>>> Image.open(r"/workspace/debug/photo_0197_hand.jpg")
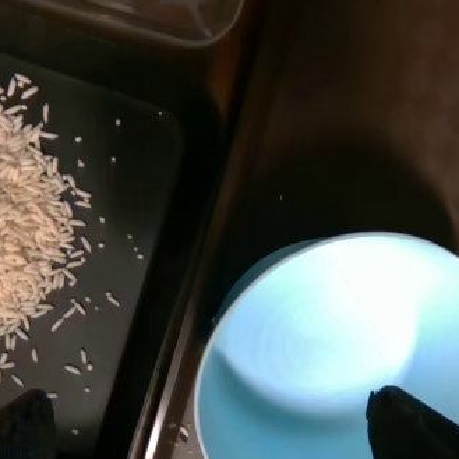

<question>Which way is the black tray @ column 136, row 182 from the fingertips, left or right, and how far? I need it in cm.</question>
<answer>2.9 centimeters left</answer>
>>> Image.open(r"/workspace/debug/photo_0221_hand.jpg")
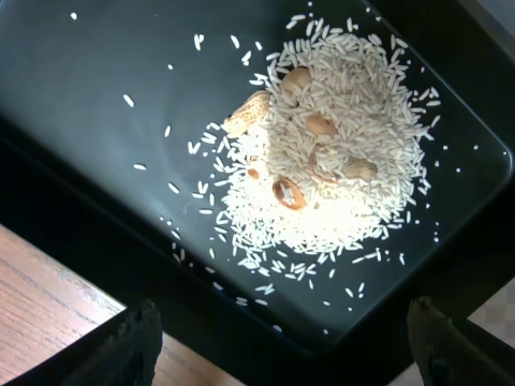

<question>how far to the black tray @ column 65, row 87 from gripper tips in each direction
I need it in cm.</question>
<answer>10.7 centimeters left; 4.4 centimeters up; 10.4 centimeters forward</answer>
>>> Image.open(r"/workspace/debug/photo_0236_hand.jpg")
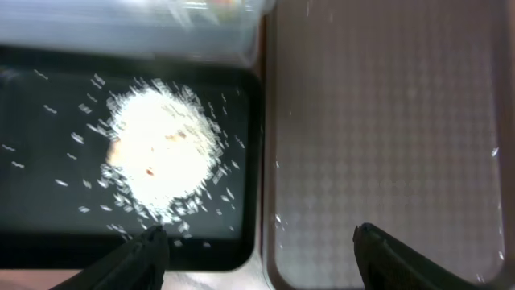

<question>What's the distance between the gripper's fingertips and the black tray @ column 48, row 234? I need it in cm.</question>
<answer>25.8 centimeters</answer>
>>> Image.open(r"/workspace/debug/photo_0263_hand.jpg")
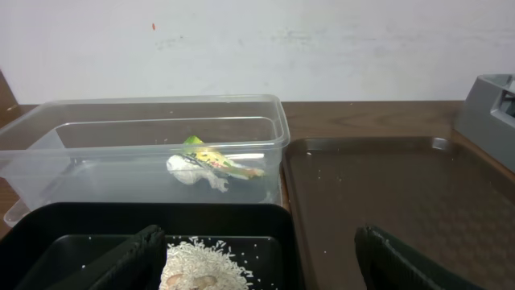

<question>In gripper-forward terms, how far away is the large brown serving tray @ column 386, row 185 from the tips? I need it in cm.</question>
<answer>22.7 centimeters</answer>
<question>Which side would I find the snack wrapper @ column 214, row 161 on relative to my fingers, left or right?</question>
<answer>Left</answer>
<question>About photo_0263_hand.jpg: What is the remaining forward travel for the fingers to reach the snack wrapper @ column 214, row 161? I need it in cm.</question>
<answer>17.1 centimeters</answer>
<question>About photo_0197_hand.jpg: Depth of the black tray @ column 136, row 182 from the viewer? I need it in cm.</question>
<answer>18.2 centimeters</answer>
